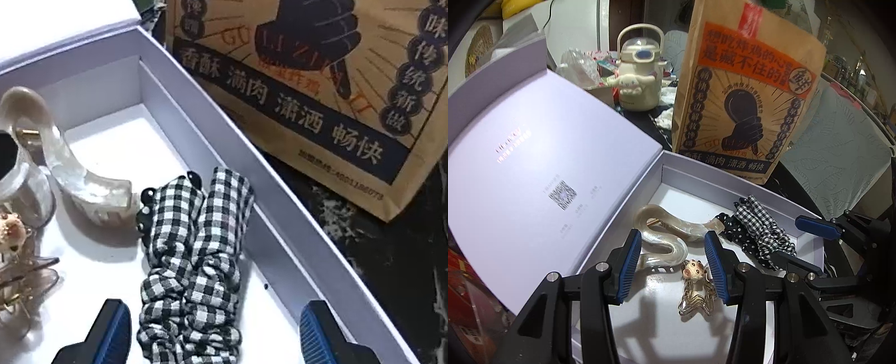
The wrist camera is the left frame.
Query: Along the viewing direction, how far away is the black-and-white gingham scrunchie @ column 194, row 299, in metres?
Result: ~0.121 m
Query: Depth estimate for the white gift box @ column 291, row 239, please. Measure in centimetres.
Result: ~14.8 cm
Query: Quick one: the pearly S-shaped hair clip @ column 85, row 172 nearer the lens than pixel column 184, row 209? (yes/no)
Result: no
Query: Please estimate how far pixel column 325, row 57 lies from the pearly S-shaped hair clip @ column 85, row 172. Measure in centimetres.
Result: ~11.7 cm
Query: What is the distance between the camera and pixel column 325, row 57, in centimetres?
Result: ~16.9 cm
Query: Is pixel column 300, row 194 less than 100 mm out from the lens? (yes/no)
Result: no
